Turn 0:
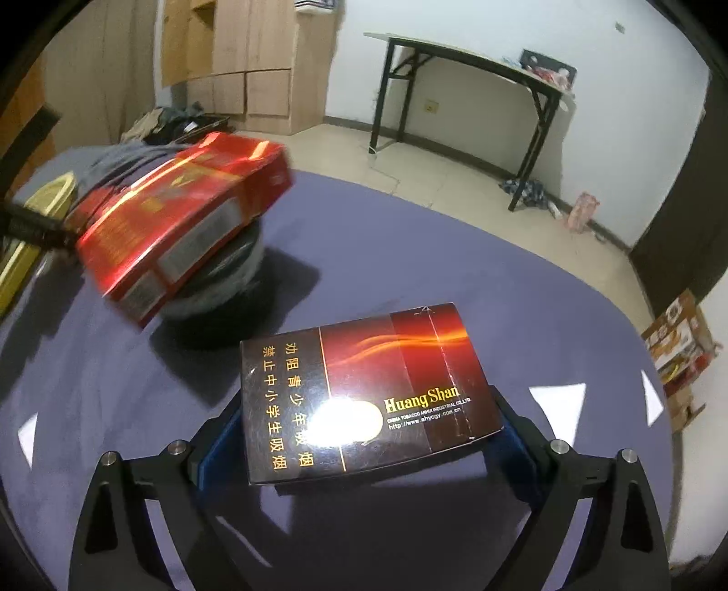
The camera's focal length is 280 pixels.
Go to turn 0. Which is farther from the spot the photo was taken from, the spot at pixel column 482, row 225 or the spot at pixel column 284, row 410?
The spot at pixel column 482, row 225.
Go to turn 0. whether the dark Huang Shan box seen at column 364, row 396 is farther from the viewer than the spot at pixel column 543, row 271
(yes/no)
No.
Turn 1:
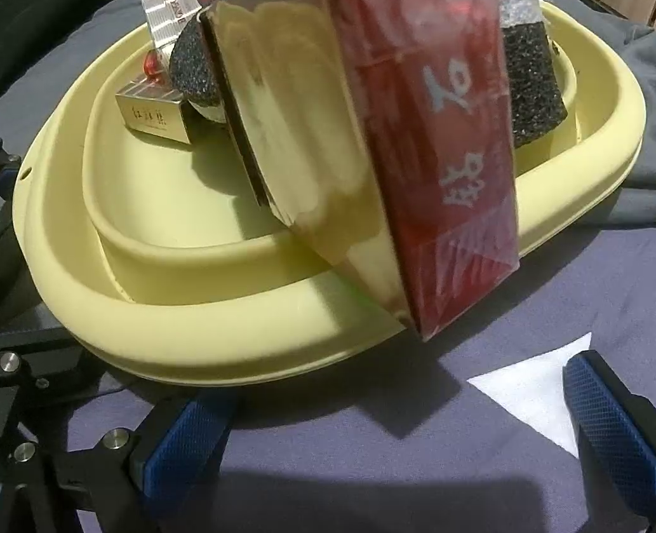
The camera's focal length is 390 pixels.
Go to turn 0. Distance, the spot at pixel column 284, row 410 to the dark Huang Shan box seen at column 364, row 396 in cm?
2.4 cm.
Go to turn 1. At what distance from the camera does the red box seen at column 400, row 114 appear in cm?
4.3 cm.
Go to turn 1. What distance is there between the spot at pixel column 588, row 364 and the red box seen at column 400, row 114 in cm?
8.4 cm.
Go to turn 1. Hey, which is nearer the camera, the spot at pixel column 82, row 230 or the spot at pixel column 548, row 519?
The spot at pixel column 548, row 519.
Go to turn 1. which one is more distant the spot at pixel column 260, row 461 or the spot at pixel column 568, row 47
The spot at pixel column 568, row 47.
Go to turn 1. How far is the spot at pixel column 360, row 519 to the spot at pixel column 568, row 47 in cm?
21.7 cm.
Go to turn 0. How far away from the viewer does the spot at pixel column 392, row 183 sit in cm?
129.7 cm.
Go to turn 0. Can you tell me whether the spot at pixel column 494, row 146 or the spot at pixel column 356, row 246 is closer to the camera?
The spot at pixel column 356, row 246.
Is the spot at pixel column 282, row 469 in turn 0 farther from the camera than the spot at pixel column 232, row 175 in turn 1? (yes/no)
No.
